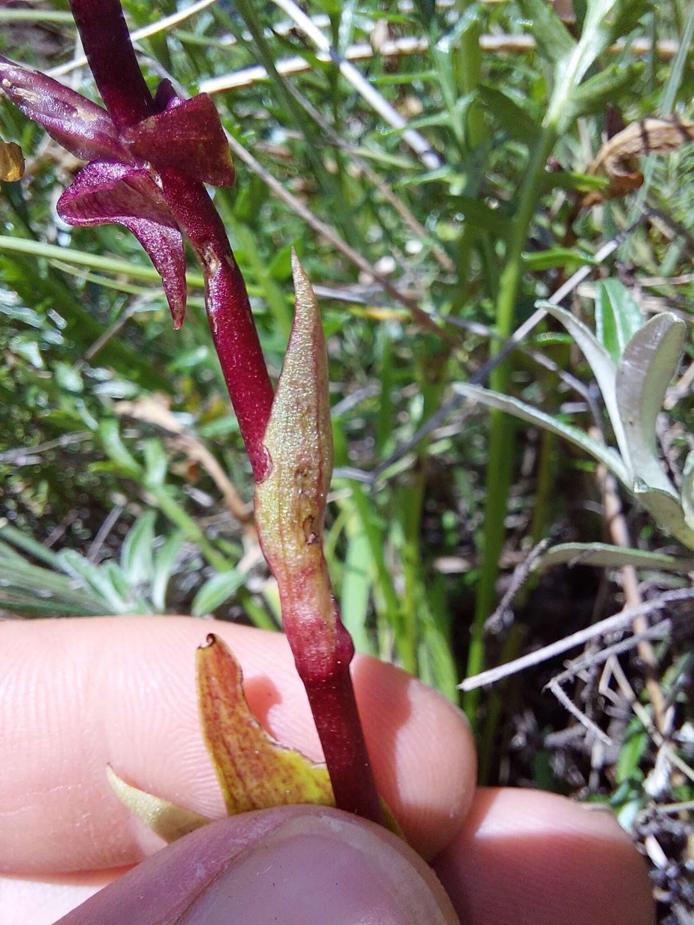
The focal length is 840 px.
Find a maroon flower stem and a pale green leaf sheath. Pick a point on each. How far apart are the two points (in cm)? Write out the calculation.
Maroon flower stem: at (226, 312), depth ≈ 6.8 cm
Pale green leaf sheath: at (300, 480), depth ≈ 6.9 cm
Gap across the image ≈ 1.5 cm
Depth gap = 6.9 − 6.8 = 0.1 cm
Total distance = √(gap across the image² + depth gap²) = √(1.5² + 0.1²) = 1.5 cm
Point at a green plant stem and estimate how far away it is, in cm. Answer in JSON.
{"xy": [499, 419], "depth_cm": 11.0}
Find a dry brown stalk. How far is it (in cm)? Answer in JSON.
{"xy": [630, 586], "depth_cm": 11.3}
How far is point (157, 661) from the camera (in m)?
0.121
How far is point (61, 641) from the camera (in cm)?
12.0
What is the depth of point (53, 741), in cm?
11.6
